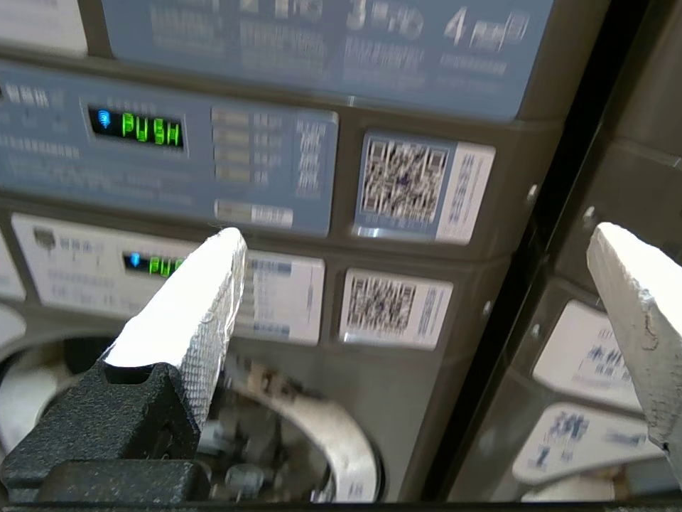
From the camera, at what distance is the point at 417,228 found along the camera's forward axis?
0.385 metres

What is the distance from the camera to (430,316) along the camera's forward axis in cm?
44.6

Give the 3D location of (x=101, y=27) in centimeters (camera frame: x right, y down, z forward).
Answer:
(-15.7, -15.0, 31.5)

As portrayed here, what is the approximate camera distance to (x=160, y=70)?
1.071 ft

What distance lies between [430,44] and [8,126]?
321mm

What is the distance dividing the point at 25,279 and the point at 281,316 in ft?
0.822

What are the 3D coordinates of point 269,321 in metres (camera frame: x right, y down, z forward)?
(-0.070, 0.064, 0.461)

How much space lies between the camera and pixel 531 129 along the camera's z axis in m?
0.329

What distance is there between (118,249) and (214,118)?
0.167 metres

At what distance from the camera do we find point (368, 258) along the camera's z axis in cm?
40.8

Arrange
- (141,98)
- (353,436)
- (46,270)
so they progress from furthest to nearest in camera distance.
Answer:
(353,436) → (46,270) → (141,98)

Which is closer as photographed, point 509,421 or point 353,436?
point 509,421

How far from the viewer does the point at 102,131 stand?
360mm

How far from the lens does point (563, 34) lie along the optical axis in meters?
0.290

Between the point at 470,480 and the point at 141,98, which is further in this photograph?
the point at 470,480

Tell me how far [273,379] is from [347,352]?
0.331 ft

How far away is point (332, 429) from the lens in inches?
22.91

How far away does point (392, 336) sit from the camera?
467mm

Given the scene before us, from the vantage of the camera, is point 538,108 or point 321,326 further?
point 321,326

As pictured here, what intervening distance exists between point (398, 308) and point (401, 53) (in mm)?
232

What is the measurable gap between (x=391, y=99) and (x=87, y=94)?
0.217 meters

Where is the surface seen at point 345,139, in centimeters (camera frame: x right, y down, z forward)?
(0.3, -8.6, 34.1)

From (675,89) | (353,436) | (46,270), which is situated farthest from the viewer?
(353,436)
